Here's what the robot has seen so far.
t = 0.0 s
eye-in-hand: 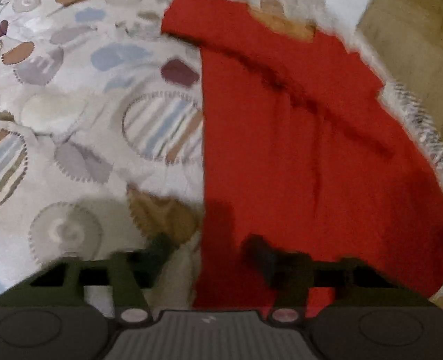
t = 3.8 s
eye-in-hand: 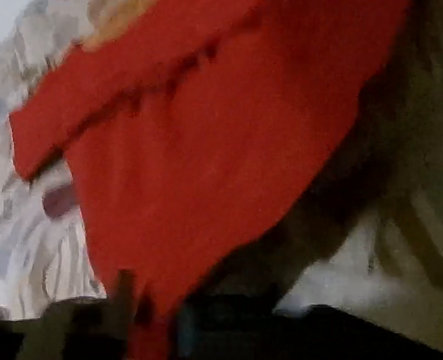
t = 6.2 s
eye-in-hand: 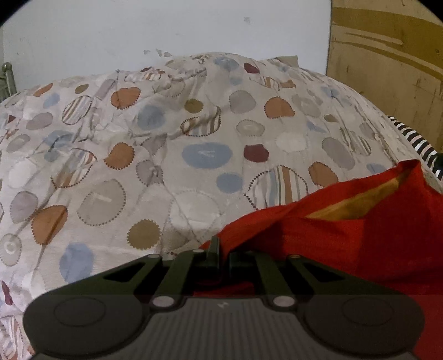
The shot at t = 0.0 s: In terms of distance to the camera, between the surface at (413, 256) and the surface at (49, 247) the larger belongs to the surface at (413, 256).
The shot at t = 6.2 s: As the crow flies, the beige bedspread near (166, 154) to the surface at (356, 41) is 131 centimetres.
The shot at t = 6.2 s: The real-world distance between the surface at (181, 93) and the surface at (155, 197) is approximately 23 centimetres.
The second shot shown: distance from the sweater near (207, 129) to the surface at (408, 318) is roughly 15 centimetres
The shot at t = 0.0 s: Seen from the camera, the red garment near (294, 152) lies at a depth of 22 centimetres.
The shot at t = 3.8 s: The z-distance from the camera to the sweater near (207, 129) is 25 centimetres.
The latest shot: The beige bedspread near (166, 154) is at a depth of 29 centimetres.
